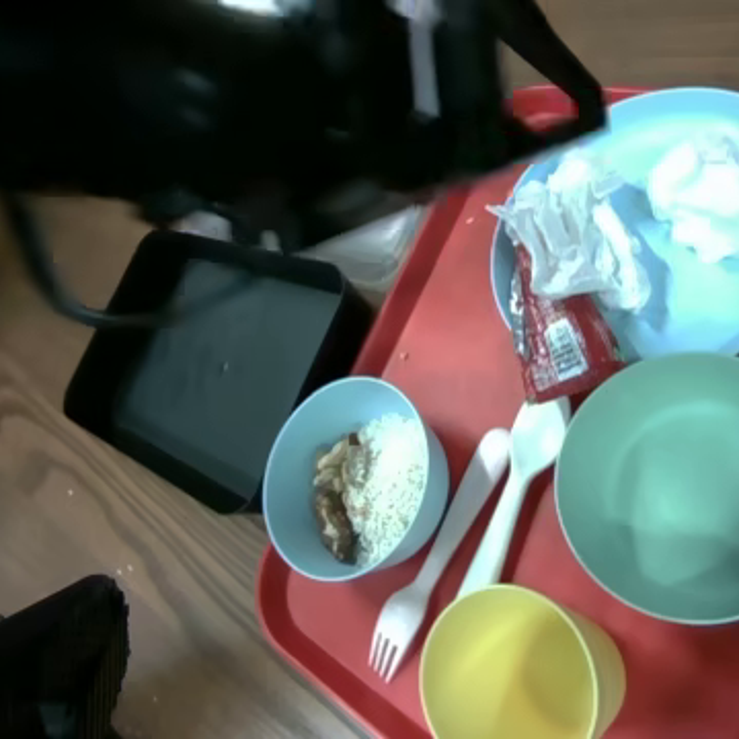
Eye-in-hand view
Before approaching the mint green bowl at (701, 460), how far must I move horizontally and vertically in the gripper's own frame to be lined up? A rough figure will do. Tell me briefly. You'd move 13 cm to the right and 11 cm down.
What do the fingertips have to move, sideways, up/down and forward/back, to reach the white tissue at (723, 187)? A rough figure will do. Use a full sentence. To touch the white tissue at (723, 187), the robot must shift its gripper 15 cm to the right, 1 cm up and 30 cm forward.
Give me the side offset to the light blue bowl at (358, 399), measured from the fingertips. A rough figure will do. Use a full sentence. The lateral move that lines the hand up with the light blue bowl at (358, 399) is 5 cm to the left.
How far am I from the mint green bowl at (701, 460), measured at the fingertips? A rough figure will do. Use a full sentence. The distance separating the mint green bowl at (701, 460) from the fingertips is 27 cm.
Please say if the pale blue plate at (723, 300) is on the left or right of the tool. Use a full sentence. The side of the gripper that the pale blue plate at (723, 300) is on is the right.
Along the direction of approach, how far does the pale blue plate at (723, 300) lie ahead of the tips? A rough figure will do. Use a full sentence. The pale blue plate at (723, 300) lies ahead of the gripper tips, along the gripper axis, by 27 cm.
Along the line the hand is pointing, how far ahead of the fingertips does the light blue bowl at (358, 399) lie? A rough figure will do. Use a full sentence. Only counting the approach direction, the light blue bowl at (358, 399) is forward of the fingertip plane by 30 cm.
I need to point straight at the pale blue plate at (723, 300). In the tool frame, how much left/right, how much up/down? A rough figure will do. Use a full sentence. Move the gripper 15 cm to the right and 4 cm down.
